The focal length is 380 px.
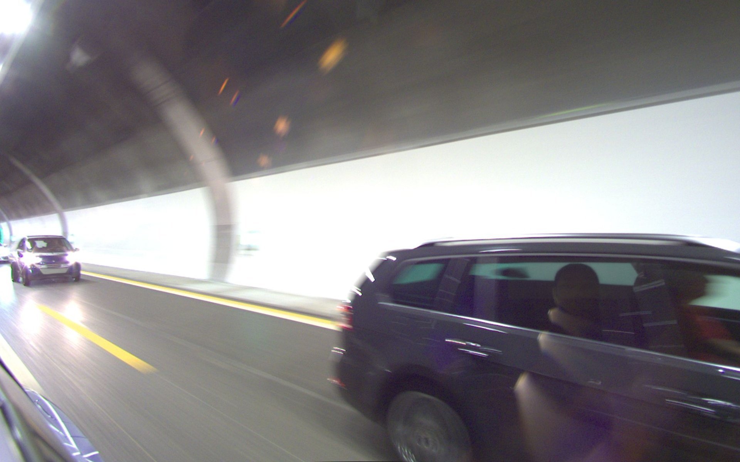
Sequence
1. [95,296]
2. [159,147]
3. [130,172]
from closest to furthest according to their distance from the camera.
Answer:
[95,296] → [159,147] → [130,172]

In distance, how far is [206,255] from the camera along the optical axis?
508 inches

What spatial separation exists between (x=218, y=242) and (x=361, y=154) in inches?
263

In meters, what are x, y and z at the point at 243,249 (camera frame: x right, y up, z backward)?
(-3.59, -0.58, -11.45)

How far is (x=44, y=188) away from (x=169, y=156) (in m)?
17.9

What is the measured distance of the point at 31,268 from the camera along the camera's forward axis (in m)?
13.0

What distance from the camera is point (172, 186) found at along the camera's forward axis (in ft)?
46.3

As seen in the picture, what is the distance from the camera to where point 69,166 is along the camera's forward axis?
63.4 ft

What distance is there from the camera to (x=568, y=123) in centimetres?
551

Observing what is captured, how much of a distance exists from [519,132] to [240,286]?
7842 mm

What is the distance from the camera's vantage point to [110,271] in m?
15.4

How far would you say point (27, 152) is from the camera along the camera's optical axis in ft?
68.5

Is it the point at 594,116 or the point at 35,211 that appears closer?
the point at 594,116

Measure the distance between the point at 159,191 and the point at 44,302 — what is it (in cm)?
723

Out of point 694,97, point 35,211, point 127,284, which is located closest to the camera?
point 694,97

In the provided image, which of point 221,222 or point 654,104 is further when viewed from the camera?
point 221,222

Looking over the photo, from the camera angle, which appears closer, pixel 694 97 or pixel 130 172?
pixel 694 97

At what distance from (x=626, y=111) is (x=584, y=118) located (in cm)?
50

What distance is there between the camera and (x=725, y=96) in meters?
4.44

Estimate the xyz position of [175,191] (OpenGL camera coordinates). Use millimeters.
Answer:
(-6960, 1375, -14162)

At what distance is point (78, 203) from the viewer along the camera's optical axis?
22102 mm

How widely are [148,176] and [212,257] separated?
496 cm

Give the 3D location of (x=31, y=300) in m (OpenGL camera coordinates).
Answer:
(-7.74, -1.60, -8.95)
